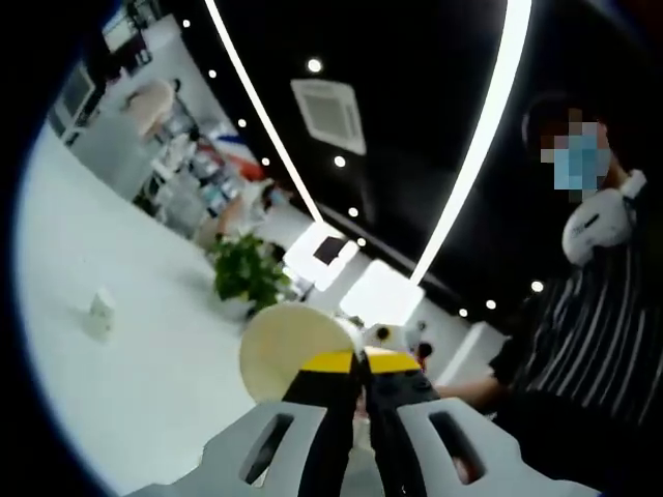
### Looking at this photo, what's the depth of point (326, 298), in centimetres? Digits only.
539.9

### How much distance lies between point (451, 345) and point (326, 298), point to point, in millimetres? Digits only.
3383

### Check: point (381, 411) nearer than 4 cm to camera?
no

